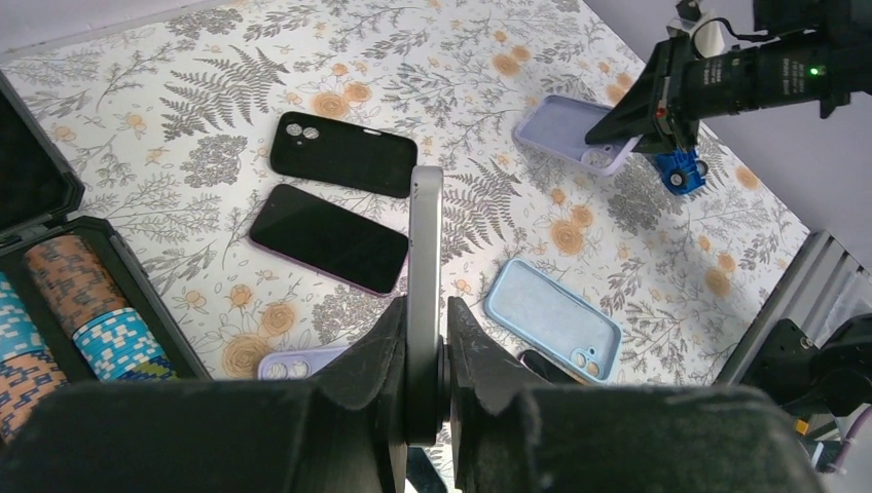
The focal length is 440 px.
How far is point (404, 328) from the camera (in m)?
0.111
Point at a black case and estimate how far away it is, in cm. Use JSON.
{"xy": [40, 184], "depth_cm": 32.4}
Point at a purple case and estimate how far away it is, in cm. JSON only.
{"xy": [552, 128], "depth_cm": 53.9}
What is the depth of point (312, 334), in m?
0.399
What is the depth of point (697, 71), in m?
0.410
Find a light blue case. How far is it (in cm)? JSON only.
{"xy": [534, 307], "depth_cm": 47.3}
